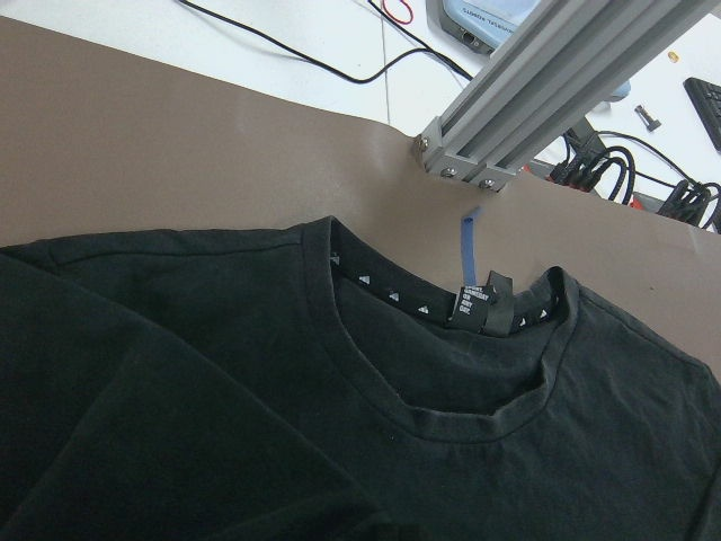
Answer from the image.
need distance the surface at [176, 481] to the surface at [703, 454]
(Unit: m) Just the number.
0.353

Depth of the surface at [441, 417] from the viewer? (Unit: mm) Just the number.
284

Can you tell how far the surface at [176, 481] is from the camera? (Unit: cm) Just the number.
19.7

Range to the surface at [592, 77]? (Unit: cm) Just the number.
28.4

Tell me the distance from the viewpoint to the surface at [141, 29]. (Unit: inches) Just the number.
17.3

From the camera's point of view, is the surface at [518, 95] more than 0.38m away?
Nope.

